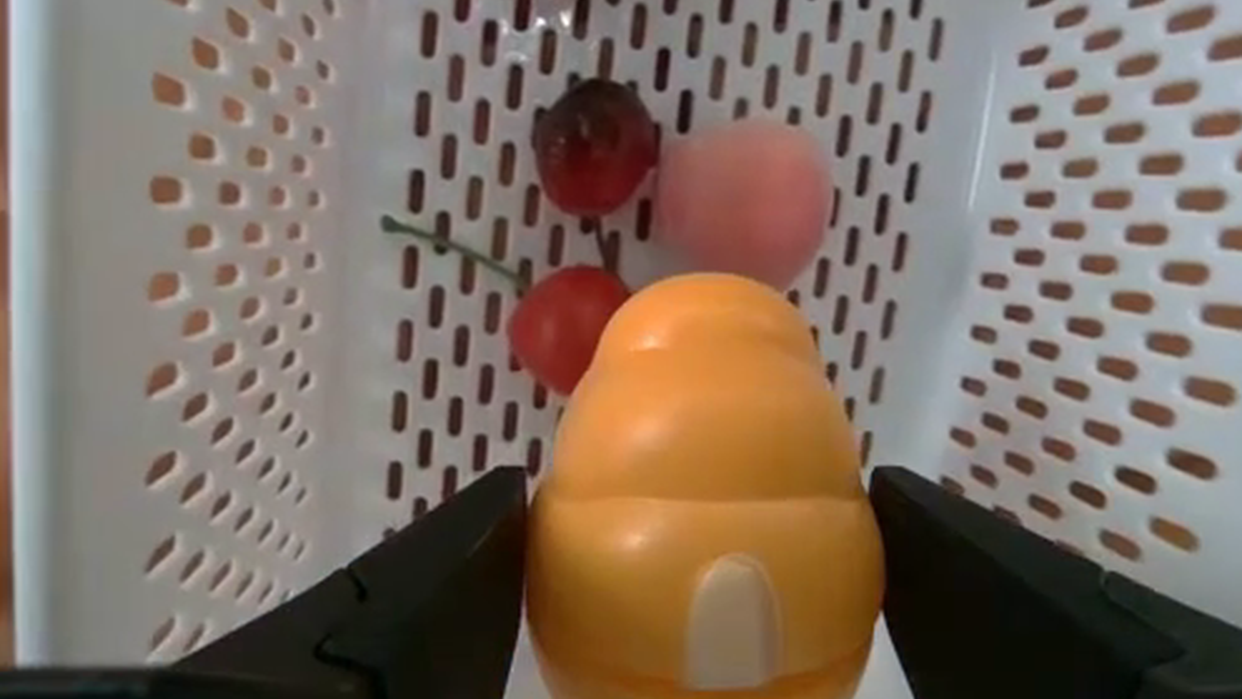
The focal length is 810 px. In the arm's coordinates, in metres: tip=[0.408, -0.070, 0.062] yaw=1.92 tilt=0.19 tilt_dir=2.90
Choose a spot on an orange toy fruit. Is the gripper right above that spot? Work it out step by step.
Orange toy fruit: at (694, 524)
Going straight down, the gripper lands at: (713, 509)
Error right in the picture ≈ -0.006 m
Error up in the picture ≈ 0.007 m
Picture right, in the arm's axes = (cos(yaw), sin(yaw)) = (cos(1.92), sin(1.92)) = (-0.342, 0.940)
Picture up, in the arm's axes = (-sin(yaw), cos(yaw)) = (-0.940, -0.342)
Move = error right * picture right + error up * picture up = -0.006 * (-0.342, 0.940) + 0.007 * (-0.940, -0.342) = (-0.005, -0.008) m
Goal = tip + move = (0.408, -0.070) + (-0.005, -0.008) = (0.403, -0.078) m
Length of the move = sqrt((-0.005)^2 + (-0.008)^2) = 0.009 m
Lined up (within 0.02 m)? 0.009 < 0.02, so yes
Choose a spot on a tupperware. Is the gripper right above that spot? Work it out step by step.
Tupperware: at (1035, 286)
Going straight down, the gripper lands at: (713, 509)
Error right in the picture ≈ 0.071 m
Error up in the picture ≈ 0.024 m
Picture right, in the arm's axes = (cos(yaw), sin(yaw)) = (cos(1.92), sin(1.92)) = (-0.342, 0.940)
Picture up, in the arm's axes = (-sin(yaw), cos(yaw)) = (-0.940, -0.342)
Move = error right * picture right + error up * picture up = 0.071 * (-0.342, 0.940) + 0.024 * (-0.940, -0.342) = (-0.047, 0.059) m
Goal = tip + move = (0.408, -0.070) + (-0.047, 0.059) = (0.361, -0.011) m
Length of the move = sqrt((-0.047)^2 + 0.059^2) = 0.075 m
Lined up (within 0.02 m)? 0.075 >= 0.02, so no
